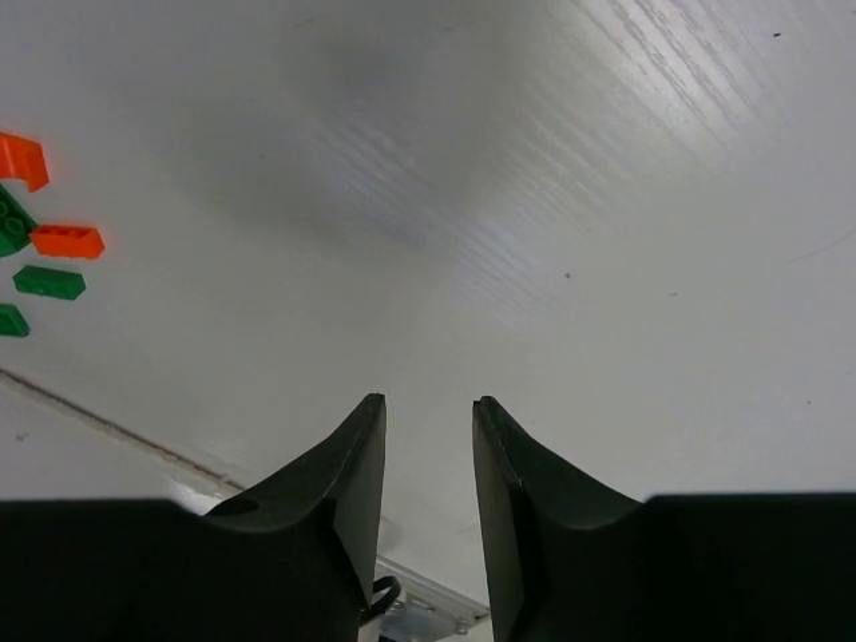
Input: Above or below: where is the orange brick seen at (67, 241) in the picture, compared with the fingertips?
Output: Above.
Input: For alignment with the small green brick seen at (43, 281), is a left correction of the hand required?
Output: Yes.
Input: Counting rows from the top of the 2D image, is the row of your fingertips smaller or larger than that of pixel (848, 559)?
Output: Smaller.
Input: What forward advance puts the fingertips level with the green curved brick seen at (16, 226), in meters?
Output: Approximately 0.083 m.
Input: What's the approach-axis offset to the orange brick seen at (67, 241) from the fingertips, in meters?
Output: Approximately 0.079 m.
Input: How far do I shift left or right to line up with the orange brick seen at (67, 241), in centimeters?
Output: Left: 14.2 cm.
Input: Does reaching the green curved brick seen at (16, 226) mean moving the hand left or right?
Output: Left.
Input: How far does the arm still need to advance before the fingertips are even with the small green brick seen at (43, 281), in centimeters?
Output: Approximately 7.7 cm.
